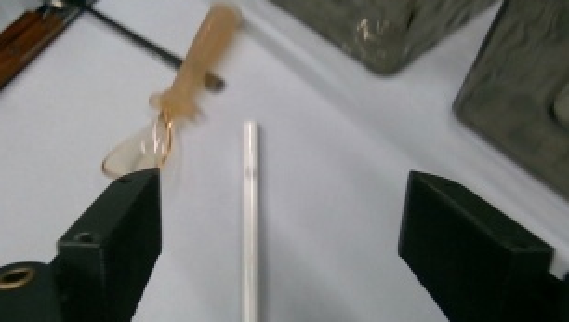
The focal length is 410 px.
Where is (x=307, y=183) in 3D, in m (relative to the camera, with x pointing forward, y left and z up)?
(0.184, -0.010, -0.010)

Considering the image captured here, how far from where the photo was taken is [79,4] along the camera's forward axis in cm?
26.3

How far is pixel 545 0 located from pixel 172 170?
15.8 centimetres

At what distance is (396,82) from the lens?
213 millimetres

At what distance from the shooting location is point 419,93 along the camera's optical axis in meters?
0.208

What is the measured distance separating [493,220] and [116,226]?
0.069 metres

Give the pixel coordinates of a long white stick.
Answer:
(248, 222)

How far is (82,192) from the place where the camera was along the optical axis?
0.189m

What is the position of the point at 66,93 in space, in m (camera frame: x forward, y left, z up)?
(0.227, 0.129, 0.040)

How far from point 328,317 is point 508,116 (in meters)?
0.110

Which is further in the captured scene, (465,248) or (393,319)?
(393,319)

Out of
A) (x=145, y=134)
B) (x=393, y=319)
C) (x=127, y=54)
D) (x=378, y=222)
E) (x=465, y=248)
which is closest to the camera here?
(x=465, y=248)

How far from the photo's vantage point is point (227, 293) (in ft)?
0.522

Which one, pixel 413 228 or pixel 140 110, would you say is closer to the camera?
pixel 413 228

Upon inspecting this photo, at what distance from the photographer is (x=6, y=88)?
0.765 ft

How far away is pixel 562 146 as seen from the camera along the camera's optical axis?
0.165 metres

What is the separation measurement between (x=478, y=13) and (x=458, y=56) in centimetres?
3.8

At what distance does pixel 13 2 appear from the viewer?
28.1 centimetres
